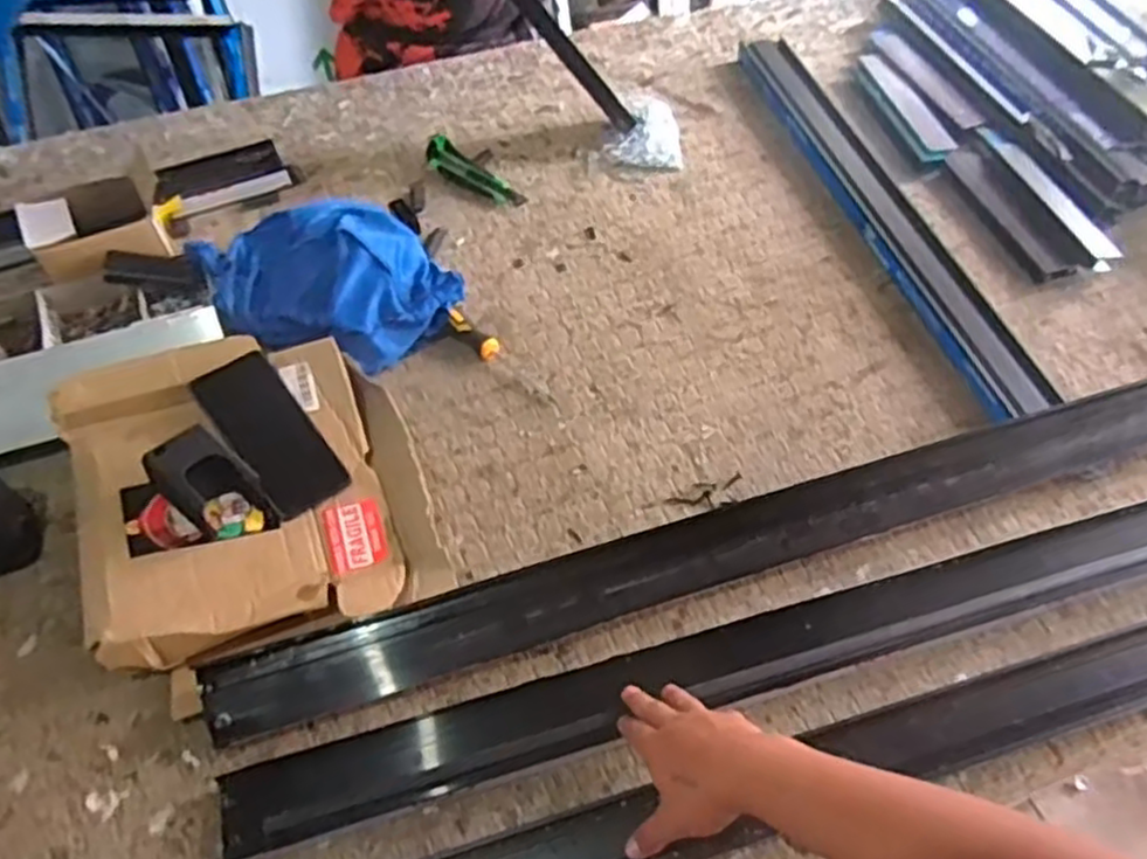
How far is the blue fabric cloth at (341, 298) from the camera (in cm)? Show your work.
Edge pixels: (207, 286), (465, 287)
Physical size ≈ 29.1 cm
Size in pixels = √((465 − 207)² + (287 − 286)²) = 258 px
Focal length ≈ 800 px
Depth = focal length × physical size ÷ size in pixels = 800 × 29.1 ÷ 258 = 90.2 cm
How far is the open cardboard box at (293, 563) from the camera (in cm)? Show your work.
Edge pixels: (78, 574), (421, 465)
Physical size ≈ 34.1 cm
Size in pixels = √((421 − 78)² + (574 − 465)²) = 360 px
Depth = focal length × physical size ÷ size in pixels = 800 × 34.1 ÷ 360 = 75.8 cm
